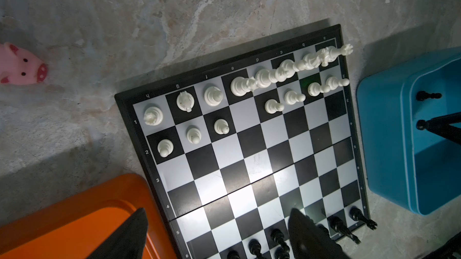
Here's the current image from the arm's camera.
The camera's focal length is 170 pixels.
Operator: Does moving the pink pig toy to the image centre require decreasing its x-coordinate?
Robot: no
Operator: Suppose the picture is reflected across a vertical line. Would the pink pig toy then sit to the left or right of the white pawn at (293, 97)?
Robot: right
Operator: Camera's-eye view: which sideways move, left or right, would carry the gripper clear of the white pawn?
Robot: left
